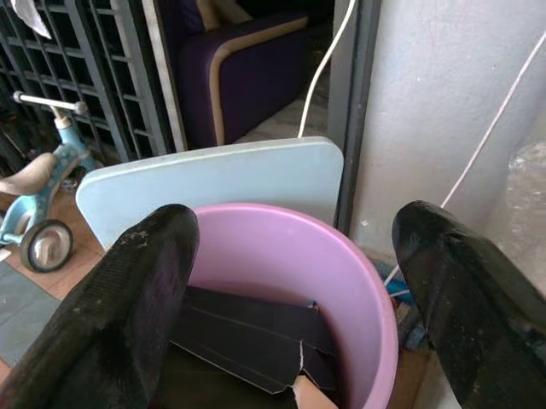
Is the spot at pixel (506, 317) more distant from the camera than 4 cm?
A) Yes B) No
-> A
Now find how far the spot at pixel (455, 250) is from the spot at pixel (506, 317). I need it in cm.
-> 1.7 cm
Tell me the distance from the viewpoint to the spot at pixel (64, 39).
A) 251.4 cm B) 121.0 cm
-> B
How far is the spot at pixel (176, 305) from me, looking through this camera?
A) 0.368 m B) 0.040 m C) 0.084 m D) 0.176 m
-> C
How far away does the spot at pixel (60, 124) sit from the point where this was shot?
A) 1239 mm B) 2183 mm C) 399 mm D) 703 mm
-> A
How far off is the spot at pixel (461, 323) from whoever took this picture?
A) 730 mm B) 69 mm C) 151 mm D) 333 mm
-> B
